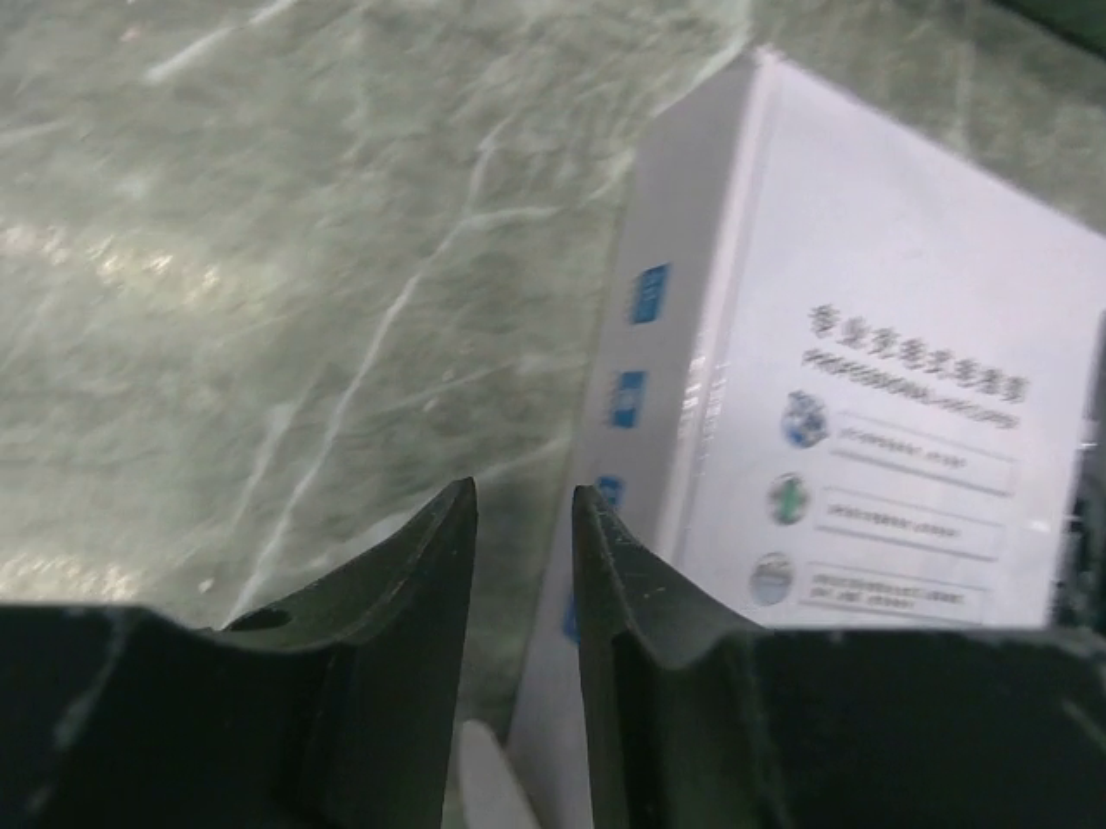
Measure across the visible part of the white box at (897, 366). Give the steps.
Physical span ≈ 15.4 cm
Edges: (611, 305), (1084, 406)
Span in the image = √((1084 − 611)² + (406 − 305)²) = 484 px
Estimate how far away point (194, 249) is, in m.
0.17
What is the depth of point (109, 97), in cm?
16.0
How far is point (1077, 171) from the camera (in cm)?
30.1
